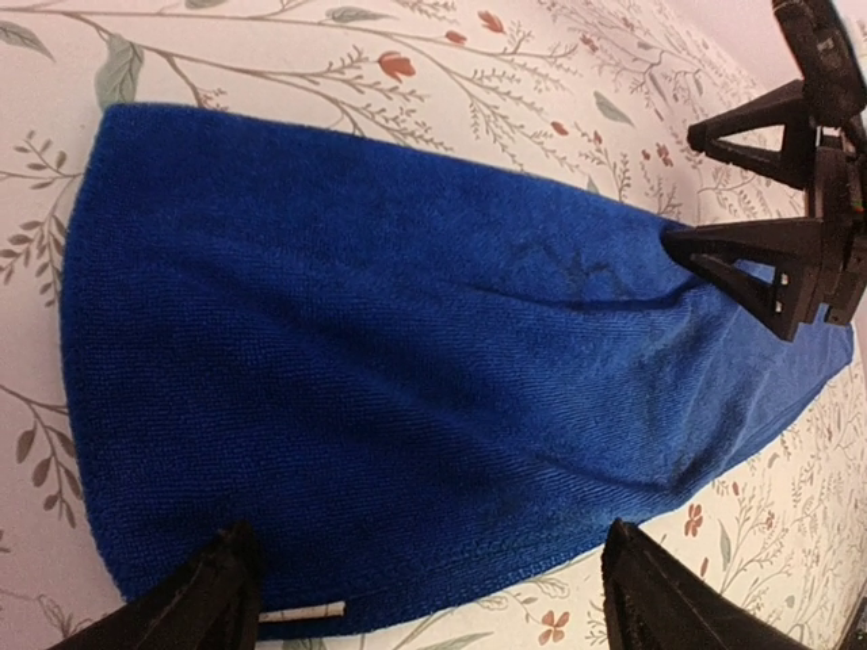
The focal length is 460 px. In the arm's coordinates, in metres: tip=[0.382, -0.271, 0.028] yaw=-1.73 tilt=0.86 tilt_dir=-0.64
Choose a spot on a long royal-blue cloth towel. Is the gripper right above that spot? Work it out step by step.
Long royal-blue cloth towel: pixel (420, 364)
Where the gripper would land: (396, 538)
Gap right in the image ≈ 0.006 m
Gap up in the image ≈ 0.046 m
Image right, in the arm's axes = (cos(yaw), sin(yaw)) = (cos(-1.73), sin(-1.73)) = (-0.159, -0.987)
Image up, in the arm's axes = (-sin(yaw), cos(yaw)) = (0.987, -0.159)
Move = gap right × image right + gap up × image up = 0.006 × (-0.159, -0.987) + 0.046 × (0.987, -0.159) = (0.044, -0.013) m
New position = tip + move = (0.382, -0.271) + (0.044, -0.013) = (0.426, -0.284) m
Length of the move = √(0.044² + (-0.013)²) = 0.046 m
Lined up (within 0.02 m)? 0.046 ≥ 0.02, so no
